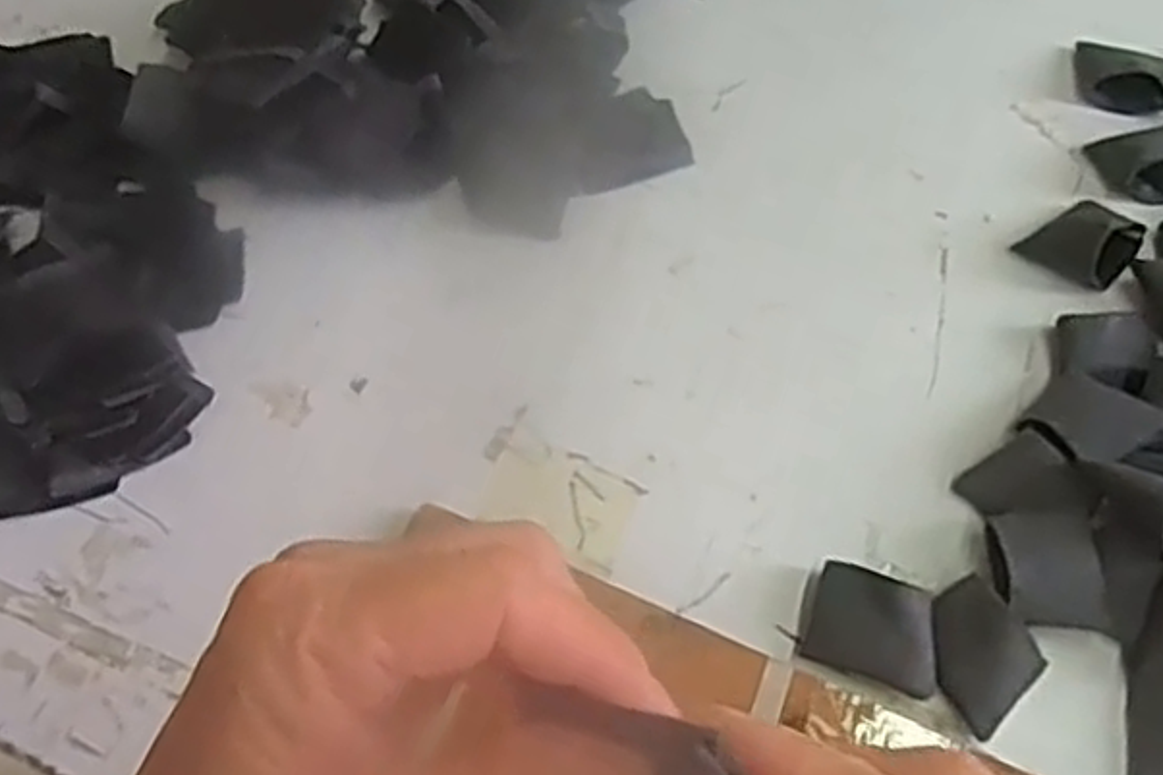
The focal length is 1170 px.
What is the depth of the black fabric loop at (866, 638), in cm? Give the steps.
Edge pixels: (801, 606), (935, 653)
Physical size ≈ 5.0 cm
Size in pixels = sqrt((935 - 801)^2 + (653 - 606)^2) = 142 px
Depth = focal length * physical size / size in pixels = 1170 * 5.0 / 142 = 41.2 cm
